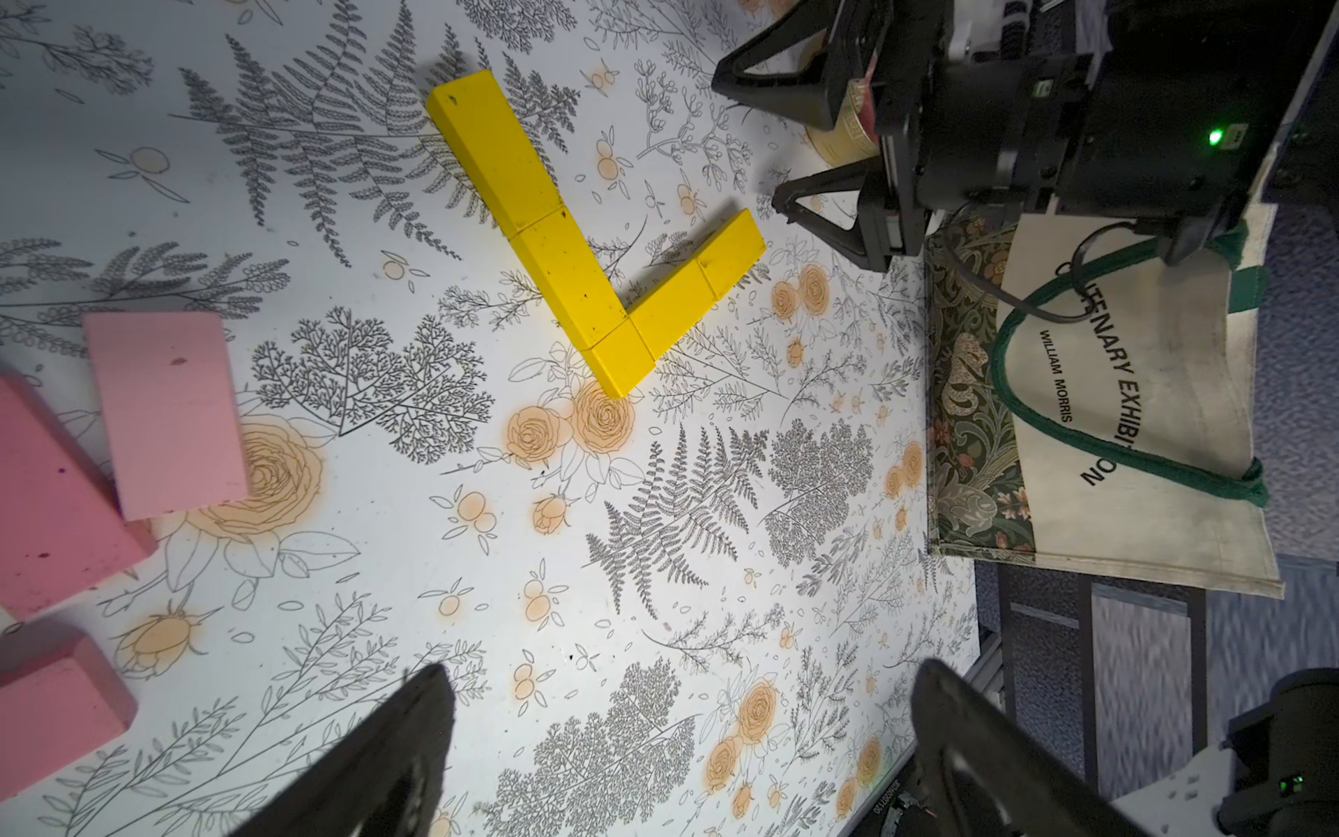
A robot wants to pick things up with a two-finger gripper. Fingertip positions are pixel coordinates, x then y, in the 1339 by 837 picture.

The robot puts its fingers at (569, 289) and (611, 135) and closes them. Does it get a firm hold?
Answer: No

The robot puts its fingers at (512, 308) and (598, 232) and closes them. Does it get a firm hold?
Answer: Yes

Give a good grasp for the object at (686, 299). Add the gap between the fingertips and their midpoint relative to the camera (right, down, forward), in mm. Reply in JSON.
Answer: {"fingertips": [[656, 257], [697, 336]], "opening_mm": 52, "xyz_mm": [1, -67, 288]}

